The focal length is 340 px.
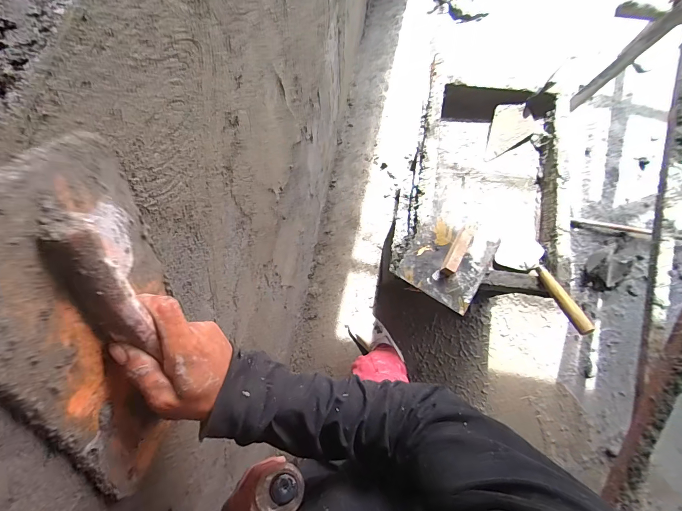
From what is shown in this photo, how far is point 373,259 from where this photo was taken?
1556 mm

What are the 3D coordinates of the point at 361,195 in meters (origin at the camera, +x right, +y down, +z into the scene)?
(0.102, -0.290, 1.632)

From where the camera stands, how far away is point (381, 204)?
5.268 feet

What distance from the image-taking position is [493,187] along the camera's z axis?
1.15 m

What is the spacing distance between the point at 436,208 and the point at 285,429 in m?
0.83

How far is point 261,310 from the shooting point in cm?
80.7

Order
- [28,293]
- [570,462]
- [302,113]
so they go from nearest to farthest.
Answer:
[28,293]
[302,113]
[570,462]

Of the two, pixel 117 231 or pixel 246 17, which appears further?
pixel 246 17

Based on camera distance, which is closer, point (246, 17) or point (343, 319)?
point (246, 17)

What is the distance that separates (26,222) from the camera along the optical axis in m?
0.20

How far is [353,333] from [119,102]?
1291mm

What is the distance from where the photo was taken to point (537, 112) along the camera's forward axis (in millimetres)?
1113

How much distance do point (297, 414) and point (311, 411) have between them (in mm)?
15

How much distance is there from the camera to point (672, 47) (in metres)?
1.47

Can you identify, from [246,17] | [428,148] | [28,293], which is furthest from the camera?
[428,148]

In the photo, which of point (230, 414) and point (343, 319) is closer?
point (230, 414)

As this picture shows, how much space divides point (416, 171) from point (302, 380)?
888 millimetres

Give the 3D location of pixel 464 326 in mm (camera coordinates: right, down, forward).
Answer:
(545, 317, 1480)

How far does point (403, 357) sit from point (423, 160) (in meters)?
0.84

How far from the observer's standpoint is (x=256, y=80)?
1.716 feet

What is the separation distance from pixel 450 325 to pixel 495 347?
0.21 m

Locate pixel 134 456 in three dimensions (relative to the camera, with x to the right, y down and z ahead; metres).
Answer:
(-0.215, 0.209, 0.349)

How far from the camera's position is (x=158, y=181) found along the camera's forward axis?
333 mm
